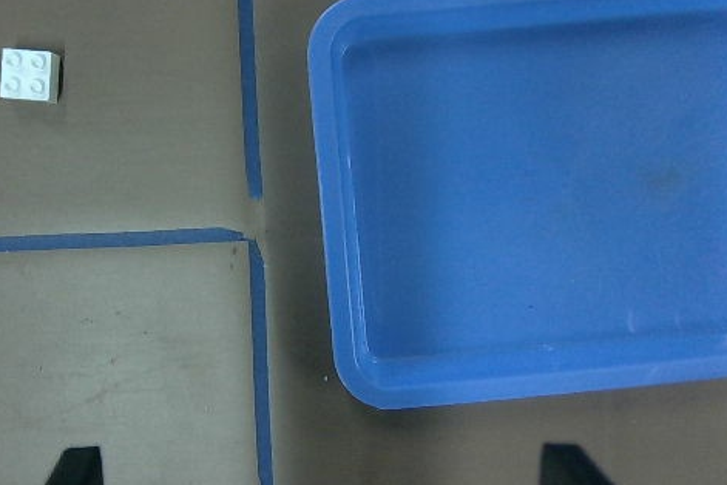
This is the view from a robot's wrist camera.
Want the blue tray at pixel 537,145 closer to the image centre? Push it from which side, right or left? right
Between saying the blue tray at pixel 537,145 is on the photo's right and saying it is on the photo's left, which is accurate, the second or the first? the first
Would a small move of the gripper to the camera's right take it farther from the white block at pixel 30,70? yes
